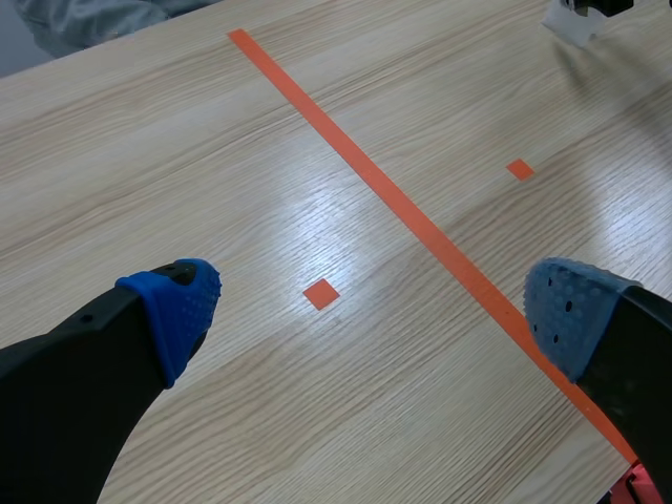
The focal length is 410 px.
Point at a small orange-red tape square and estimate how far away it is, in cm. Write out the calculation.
Position in the image: (320, 293)
Edge pixels: (311, 301), (331, 286)
Size in pixels = √((331 - 311)² + (301 - 286)²) = 25 px
True size ≈ 1.9 cm
Distance from the camera = focal length × true size / size in pixels = 410 × 1.9 / 25 = 31.2 cm
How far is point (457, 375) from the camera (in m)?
0.28
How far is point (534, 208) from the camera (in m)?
0.35
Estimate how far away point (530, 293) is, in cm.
10.7
